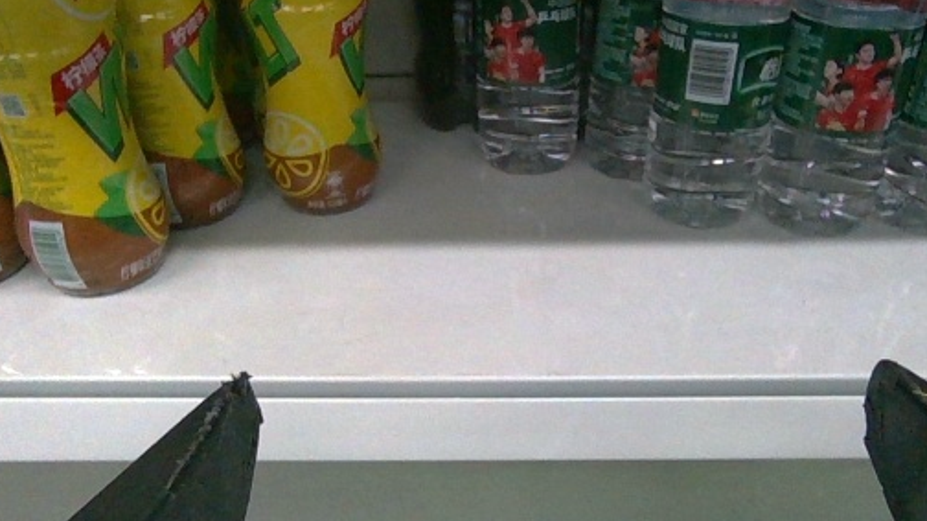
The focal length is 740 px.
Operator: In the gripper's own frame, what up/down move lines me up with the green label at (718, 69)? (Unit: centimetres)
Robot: Move the gripper 4.1 centimetres down.
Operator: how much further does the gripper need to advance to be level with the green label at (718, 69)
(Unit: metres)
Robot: 0.286 metres along the approach axis.
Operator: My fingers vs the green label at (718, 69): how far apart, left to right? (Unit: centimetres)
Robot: 10.7 centimetres right.
